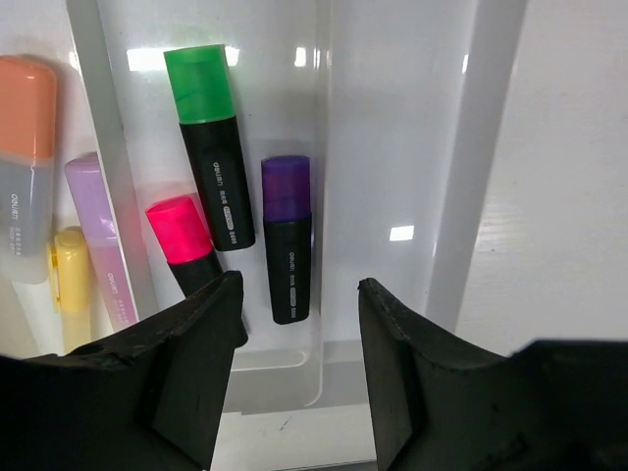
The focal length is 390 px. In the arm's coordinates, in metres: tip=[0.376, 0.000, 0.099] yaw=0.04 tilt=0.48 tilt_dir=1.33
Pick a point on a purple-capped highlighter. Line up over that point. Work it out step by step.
Purple-capped highlighter: pixel (287, 235)
Spot straight below the gripper: (286, 220)
Gap right in the picture ≈ 0.001 m
Gap up in the picture ≈ -0.009 m
Picture right, in the arm's axes = (cos(yaw), sin(yaw)) = (cos(0.04), sin(0.04)) = (0.999, 0.040)
Picture up, in the arm's axes = (-sin(yaw), cos(yaw)) = (-0.040, 0.999)
Move = gap right × picture right + gap up × picture up = 0.001 × (0.999, 0.040) + (-0.009) × (-0.040, 0.999) = (0.001, -0.009) m
Target = tip + move = (0.376, 0.000) + (0.001, -0.009) = (0.377, -0.009) m
Length of the move = √(0.001² + (-0.009)²) = 0.009 m
Lined up before the move (within 0.02 m)? 0.009 < 0.02, so yes
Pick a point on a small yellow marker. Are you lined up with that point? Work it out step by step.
Small yellow marker: pixel (69, 275)
Spot straight below the gripper: (286, 220)
Gap right in the picture ≈ -0.116 m
Gap up in the picture ≈ -0.025 m
Picture right, in the arm's axes = (cos(yaw), sin(yaw)) = (cos(0.04), sin(0.04)) = (0.999, 0.040)
Picture up, in the arm's axes = (-sin(yaw), cos(yaw)) = (-0.040, 0.999)
Move = gap right × picture right + gap up × picture up = -0.116 × (0.999, 0.040) + (-0.025) × (-0.040, 0.999) = (-0.115, -0.030) m
Target = tip + move = (0.376, 0.000) + (-0.115, -0.030) = (0.261, -0.030) m
Length of the move = √((-0.115)² + (-0.030)²) = 0.119 m
Lined up (within 0.02 m)? 0.119 ≥ 0.02, so no
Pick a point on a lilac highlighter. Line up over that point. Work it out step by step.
Lilac highlighter: pixel (93, 226)
Spot straight below the gripper: (286, 220)
Gap right in the picture ≈ -0.098 m
Gap up in the picture ≈ 0.001 m
Picture right, in the arm's axes = (cos(yaw), sin(yaw)) = (cos(0.04), sin(0.04)) = (0.999, 0.040)
Picture up, in the arm's axes = (-sin(yaw), cos(yaw)) = (-0.040, 0.999)
Move = gap right × picture right + gap up × picture up = -0.098 × (0.999, 0.040) + 0.001 × (-0.040, 0.999) = (-0.098, -0.003) m
Target = tip + move = (0.376, 0.000) + (-0.098, -0.003) = (0.278, -0.003) m
Length of the move = √((-0.098)² + (-0.003)²) = 0.098 m
Lined up before the move (within 0.02 m)? 0.098 ≥ 0.02, so no
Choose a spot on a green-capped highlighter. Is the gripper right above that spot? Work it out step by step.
Green-capped highlighter: pixel (208, 147)
Spot straight below the gripper: (286, 220)
Gap right in the picture ≈ -0.036 m
Gap up in the picture ≈ 0.039 m
Picture right, in the arm's axes = (cos(yaw), sin(yaw)) = (cos(0.04), sin(0.04)) = (0.999, 0.040)
Picture up, in the arm's axes = (-sin(yaw), cos(yaw)) = (-0.040, 0.999)
Move = gap right × picture right + gap up × picture up = -0.036 × (0.999, 0.040) + 0.039 × (-0.040, 0.999) = (-0.038, 0.038) m
Target = tip + move = (0.376, 0.000) + (-0.038, 0.038) = (0.338, 0.038) m
Length of the move = √((-0.038)² + 0.038²) = 0.054 m
Lined up (within 0.02 m)? 0.054 ≥ 0.02, so no
